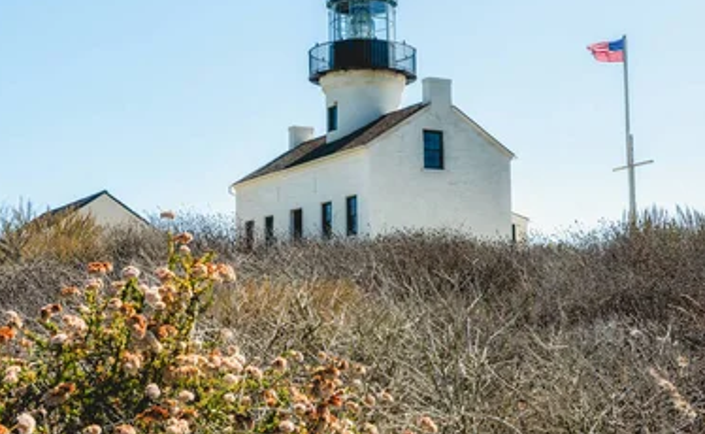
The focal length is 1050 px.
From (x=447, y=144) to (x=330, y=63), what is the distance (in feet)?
14.7

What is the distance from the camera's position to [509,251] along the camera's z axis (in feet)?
50.3

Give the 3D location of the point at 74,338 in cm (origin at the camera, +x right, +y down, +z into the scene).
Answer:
(-92, 40, 349)

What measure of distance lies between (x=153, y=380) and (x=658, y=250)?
1140cm

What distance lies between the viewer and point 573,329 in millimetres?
8898

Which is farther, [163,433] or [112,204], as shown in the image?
[112,204]

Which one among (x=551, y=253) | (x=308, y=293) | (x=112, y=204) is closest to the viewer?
(x=308, y=293)

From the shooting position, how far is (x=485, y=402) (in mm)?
5163

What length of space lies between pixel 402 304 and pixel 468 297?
344cm

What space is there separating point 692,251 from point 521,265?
2.15 metres

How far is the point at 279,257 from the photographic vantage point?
532 inches

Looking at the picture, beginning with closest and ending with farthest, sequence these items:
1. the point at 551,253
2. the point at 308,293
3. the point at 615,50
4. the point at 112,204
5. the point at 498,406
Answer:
the point at 498,406, the point at 308,293, the point at 551,253, the point at 615,50, the point at 112,204

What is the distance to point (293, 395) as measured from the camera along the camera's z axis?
3.62 metres

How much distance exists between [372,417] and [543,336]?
3755mm

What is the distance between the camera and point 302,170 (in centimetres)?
2940

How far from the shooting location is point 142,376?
3451 millimetres

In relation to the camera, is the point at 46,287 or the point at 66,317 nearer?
the point at 66,317

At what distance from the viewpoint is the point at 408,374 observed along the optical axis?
5.49 m

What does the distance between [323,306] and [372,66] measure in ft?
70.7

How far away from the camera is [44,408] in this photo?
333 centimetres

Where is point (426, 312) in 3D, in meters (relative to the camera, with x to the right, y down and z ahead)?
(0.52, 0.66, 7.36)

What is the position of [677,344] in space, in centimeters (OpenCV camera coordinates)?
(219, 86, 709)

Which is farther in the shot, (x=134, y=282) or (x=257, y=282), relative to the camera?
(x=257, y=282)
